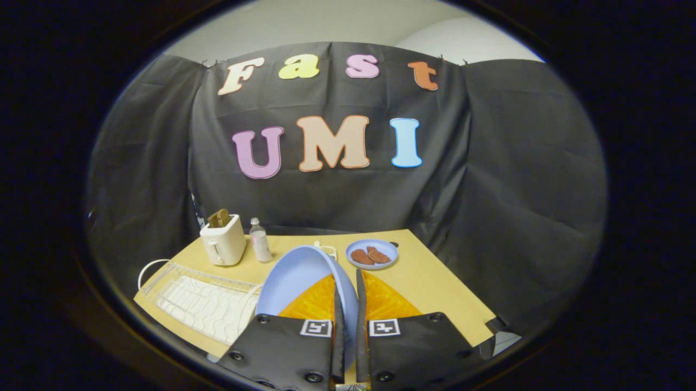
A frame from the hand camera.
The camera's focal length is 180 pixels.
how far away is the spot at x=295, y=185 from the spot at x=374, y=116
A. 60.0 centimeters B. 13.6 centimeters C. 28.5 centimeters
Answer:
A.
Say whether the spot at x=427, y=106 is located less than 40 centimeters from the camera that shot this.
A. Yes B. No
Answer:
B.
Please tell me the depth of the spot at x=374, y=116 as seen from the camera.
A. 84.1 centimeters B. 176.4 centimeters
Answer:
A.
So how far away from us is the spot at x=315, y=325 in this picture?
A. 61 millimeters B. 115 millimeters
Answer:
A.
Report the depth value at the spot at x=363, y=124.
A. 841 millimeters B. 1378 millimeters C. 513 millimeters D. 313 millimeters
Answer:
A.
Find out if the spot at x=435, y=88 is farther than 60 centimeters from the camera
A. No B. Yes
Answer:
B.
